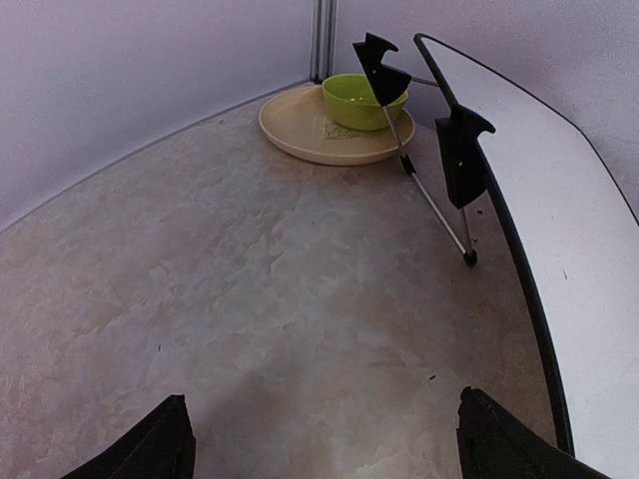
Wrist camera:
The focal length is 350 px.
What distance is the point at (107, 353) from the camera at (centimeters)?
22.4
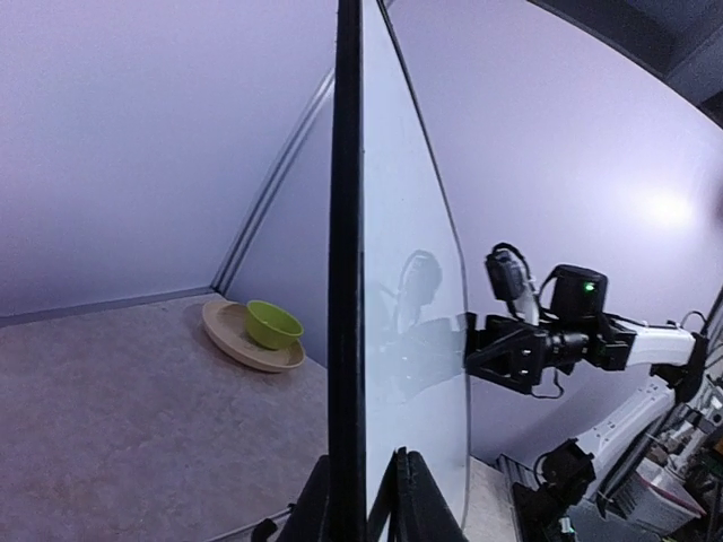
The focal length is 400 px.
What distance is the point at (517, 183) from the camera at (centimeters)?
75.5
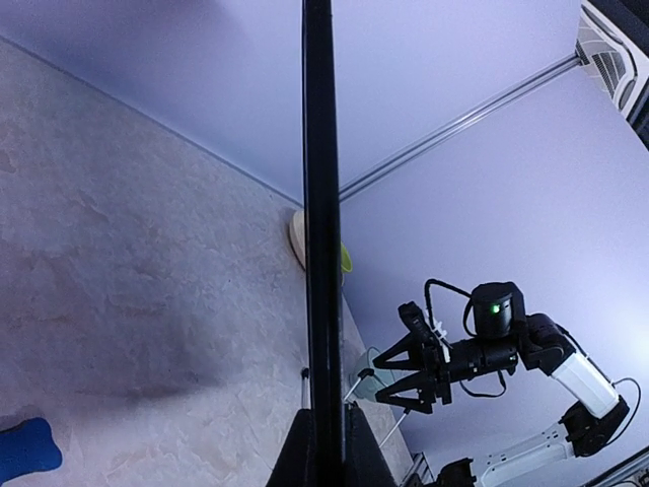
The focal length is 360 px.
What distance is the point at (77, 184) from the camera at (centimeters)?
32.4
